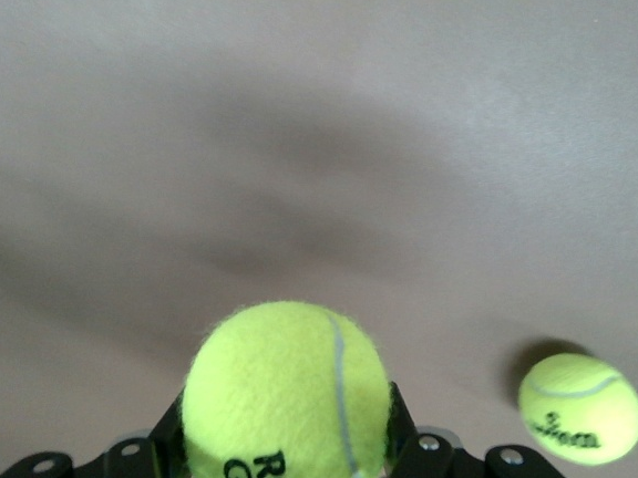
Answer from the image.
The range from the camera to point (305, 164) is 31 cm.
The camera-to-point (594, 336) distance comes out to 29 cm.
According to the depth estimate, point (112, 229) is 36 cm from the camera.
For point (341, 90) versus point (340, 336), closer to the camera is point (340, 336).
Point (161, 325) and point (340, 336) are 29 cm apart.
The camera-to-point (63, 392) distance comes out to 41 cm.
